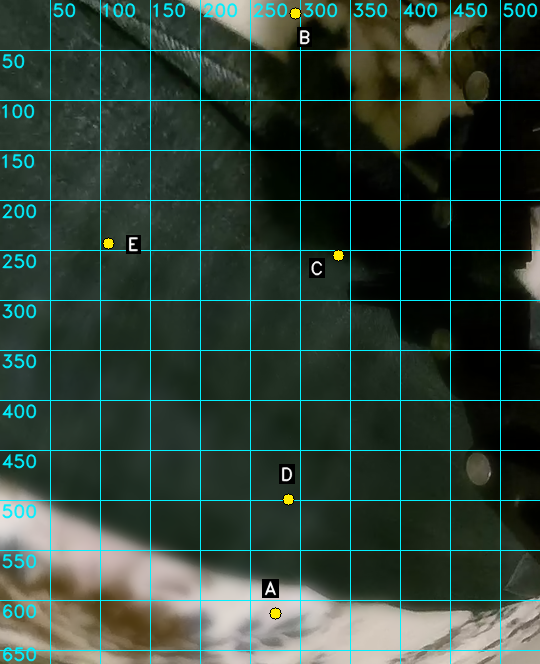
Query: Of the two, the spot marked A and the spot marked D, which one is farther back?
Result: the spot marked A
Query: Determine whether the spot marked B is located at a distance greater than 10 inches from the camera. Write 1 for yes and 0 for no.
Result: 0
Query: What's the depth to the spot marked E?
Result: ~5 inches
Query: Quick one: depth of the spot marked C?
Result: ~5 inches
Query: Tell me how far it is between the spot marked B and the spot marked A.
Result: ~13 inches
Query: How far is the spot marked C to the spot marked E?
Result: ~3 inches
